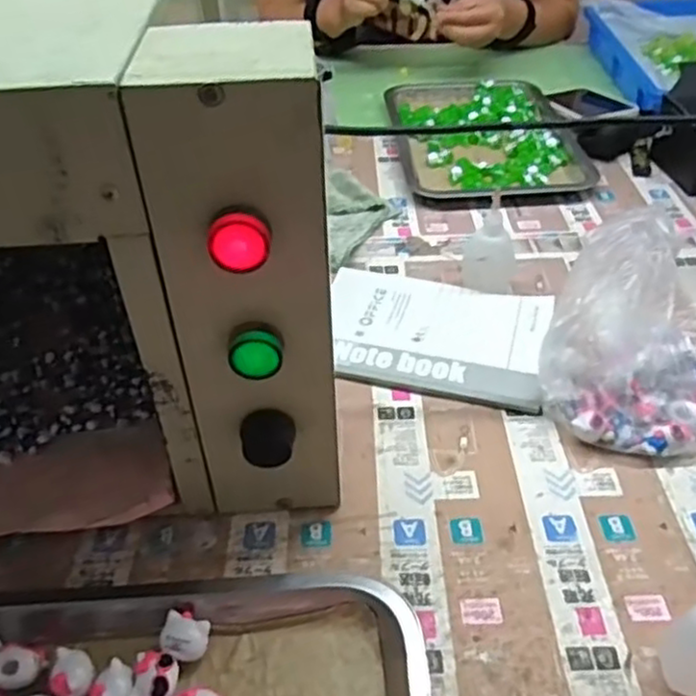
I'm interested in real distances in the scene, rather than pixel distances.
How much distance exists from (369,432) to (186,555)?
0.154 metres

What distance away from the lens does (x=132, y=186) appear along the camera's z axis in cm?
31.1

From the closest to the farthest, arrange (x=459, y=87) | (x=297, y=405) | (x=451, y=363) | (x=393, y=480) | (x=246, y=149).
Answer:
(x=246, y=149) → (x=297, y=405) → (x=393, y=480) → (x=451, y=363) → (x=459, y=87)

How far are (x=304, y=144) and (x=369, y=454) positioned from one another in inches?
10.08

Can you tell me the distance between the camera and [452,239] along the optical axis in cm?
69.8

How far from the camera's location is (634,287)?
50.2 centimetres

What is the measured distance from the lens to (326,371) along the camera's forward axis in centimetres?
38.7

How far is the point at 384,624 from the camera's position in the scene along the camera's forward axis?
385mm

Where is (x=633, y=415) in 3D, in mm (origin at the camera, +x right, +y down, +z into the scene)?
(202, 48, 501)

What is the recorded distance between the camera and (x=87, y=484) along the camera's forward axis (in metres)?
0.466

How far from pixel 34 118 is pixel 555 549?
368 mm

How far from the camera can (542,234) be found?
707 mm

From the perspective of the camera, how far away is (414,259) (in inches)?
26.80

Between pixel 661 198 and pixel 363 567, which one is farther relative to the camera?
pixel 661 198

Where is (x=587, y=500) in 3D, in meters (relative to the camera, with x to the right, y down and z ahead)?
(0.158, 0.100, 0.465)

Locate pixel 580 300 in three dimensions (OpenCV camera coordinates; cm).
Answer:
(16.7, -3.4, 50.8)

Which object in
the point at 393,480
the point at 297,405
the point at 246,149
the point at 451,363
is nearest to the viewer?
the point at 246,149

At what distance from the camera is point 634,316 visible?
507mm

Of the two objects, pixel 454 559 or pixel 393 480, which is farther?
pixel 393 480

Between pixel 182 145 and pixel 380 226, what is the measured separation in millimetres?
436

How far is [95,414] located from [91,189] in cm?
23.4

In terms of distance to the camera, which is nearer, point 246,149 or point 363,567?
point 246,149

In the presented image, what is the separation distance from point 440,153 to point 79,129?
58.1cm
